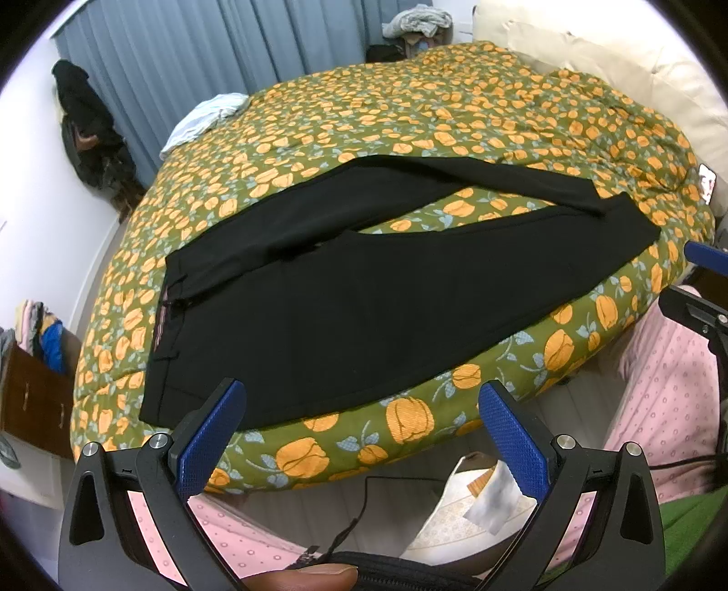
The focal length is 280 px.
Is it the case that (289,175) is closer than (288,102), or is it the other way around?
(289,175)

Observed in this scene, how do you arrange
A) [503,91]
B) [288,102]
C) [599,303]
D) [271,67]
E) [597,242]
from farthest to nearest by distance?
1. [271,67]
2. [288,102]
3. [503,91]
4. [597,242]
5. [599,303]

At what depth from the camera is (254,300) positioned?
35.4 centimetres

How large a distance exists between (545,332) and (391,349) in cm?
18.4

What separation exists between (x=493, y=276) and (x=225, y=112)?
136.6cm

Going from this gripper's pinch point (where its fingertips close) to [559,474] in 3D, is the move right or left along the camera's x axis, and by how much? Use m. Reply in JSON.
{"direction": "right", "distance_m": 0.052}

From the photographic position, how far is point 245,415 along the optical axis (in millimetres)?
272

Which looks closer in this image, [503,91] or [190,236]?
[190,236]

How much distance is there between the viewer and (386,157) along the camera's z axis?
48.9cm

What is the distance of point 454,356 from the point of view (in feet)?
0.920

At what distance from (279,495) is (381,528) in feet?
0.992

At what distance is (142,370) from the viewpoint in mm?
336

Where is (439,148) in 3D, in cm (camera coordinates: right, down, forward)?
(17.4, -33.7, 54.0)

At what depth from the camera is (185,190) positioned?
656 mm

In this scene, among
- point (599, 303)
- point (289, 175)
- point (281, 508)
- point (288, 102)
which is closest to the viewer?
point (599, 303)

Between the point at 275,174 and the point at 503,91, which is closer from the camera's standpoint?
the point at 275,174

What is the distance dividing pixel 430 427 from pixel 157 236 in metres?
0.707

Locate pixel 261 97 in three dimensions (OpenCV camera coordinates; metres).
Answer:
(-0.541, -1.109, 1.169)

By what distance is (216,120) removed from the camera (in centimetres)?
99.9

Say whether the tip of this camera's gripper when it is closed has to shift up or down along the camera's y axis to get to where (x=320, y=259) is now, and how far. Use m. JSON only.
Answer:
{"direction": "up", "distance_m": 0.091}

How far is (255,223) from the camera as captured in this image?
467 mm

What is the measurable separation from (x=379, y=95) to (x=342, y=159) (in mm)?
595

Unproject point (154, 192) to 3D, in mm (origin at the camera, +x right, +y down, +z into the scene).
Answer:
(-738, -390, 753)

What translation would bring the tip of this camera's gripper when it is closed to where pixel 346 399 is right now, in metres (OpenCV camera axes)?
(-0.014, 0.066, 0.145)

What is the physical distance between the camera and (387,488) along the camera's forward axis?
0.607m

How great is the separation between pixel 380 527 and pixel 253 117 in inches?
59.14

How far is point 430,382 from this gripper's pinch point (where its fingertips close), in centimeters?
16.8
